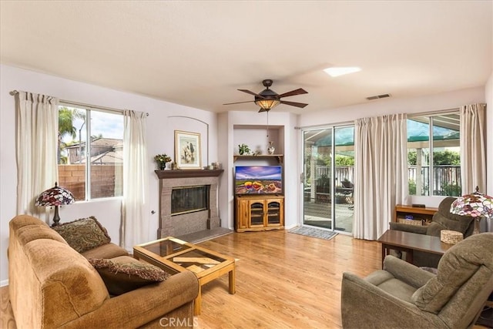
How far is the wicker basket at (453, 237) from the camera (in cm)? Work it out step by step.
Edges: (440, 234), (463, 238)
Real size ≈ 26.9 cm
Apparent size = sqrt((463 - 440)^2 + (238 - 234)^2) = 23 px
Focal length ≈ 240 px
Depth = focal length * real size / apparent size = 240 * 26.9 / 23 = 280.7 cm
